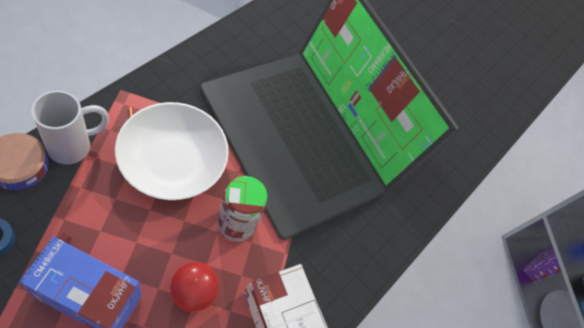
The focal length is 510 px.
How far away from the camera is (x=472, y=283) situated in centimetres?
180.6

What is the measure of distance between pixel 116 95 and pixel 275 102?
0.282m

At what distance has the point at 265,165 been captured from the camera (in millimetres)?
871

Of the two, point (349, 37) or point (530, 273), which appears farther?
point (530, 273)

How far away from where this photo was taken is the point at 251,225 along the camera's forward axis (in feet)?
2.463

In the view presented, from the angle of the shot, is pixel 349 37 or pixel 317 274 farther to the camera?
pixel 349 37

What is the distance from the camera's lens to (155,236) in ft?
2.575

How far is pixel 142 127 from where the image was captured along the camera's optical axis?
2.769 feet

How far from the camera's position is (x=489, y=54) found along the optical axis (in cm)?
114.0

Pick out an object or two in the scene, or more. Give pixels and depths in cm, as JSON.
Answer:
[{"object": "box", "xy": [82, 287], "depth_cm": 64.4}, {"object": "jar", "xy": [241, 208], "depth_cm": 70.7}, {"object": "bowl", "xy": [171, 150], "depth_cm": 85.2}]

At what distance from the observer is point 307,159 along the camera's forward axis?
894 mm

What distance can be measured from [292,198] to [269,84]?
23.3 centimetres

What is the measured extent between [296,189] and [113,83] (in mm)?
374

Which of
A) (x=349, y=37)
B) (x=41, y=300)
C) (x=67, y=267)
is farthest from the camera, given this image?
(x=349, y=37)

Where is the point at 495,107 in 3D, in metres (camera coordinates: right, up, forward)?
(0.429, 0.119, 1.071)

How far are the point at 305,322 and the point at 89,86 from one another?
4.695 feet

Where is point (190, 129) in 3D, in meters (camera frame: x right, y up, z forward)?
(-0.175, 0.059, 0.872)

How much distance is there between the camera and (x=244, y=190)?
0.721 m
